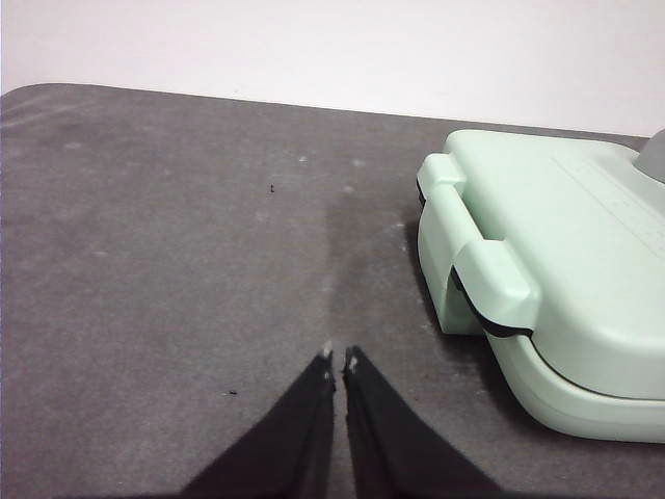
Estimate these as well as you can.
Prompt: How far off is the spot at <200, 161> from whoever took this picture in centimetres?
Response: Around 48.6 centimeters.

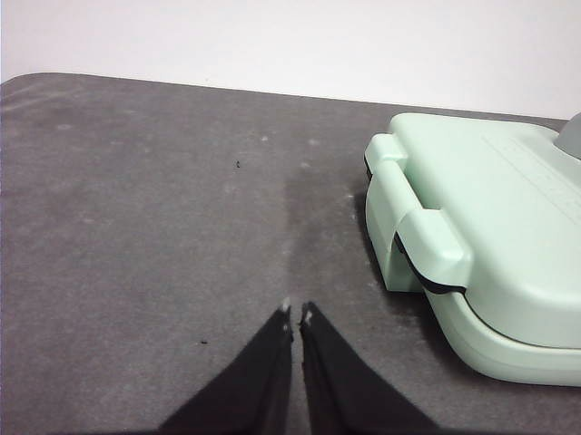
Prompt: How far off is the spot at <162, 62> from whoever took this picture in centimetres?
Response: Around 65.4 centimeters.

